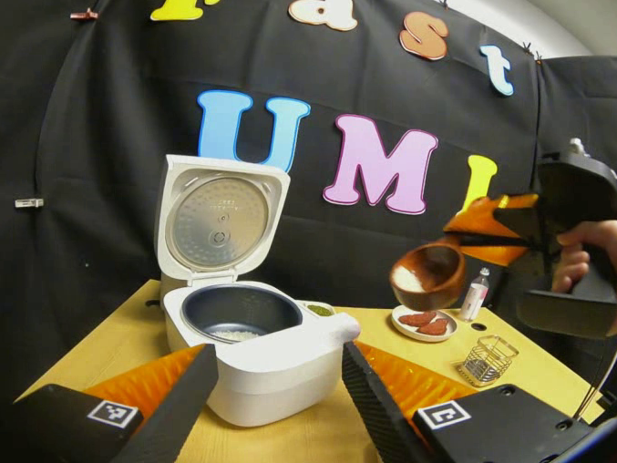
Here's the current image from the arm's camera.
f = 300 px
> For the log: distance between pixel (207,313) and pixel (427,78)? I need it in cm. Roughly is fine.
A straight line from pixel (207,313) to pixel (427,78) would be 102 centimetres long.
> I'd like the distance from the camera to pixel (427,78). I need it in cm. Roughly is fine.
Pixel (427,78) appears at a camera distance of 81 centimetres.
> How far is it from pixel (241,34) over to pixel (107,281)? I need it in cm. Roughly is fine.
As the crow flies, pixel (241,34) to pixel (107,281) is 99 centimetres.
